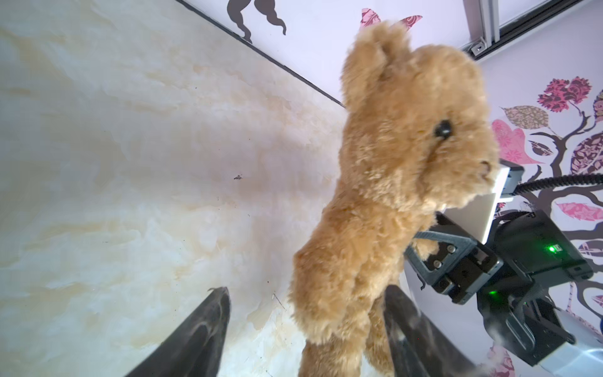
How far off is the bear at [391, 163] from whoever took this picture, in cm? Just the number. 14.8
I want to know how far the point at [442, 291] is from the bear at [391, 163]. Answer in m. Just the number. 0.169
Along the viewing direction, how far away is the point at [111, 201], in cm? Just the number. 22.0
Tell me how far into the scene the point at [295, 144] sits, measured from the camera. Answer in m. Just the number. 0.476
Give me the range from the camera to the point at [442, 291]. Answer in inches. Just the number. 8.9
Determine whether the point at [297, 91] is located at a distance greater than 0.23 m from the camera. Yes
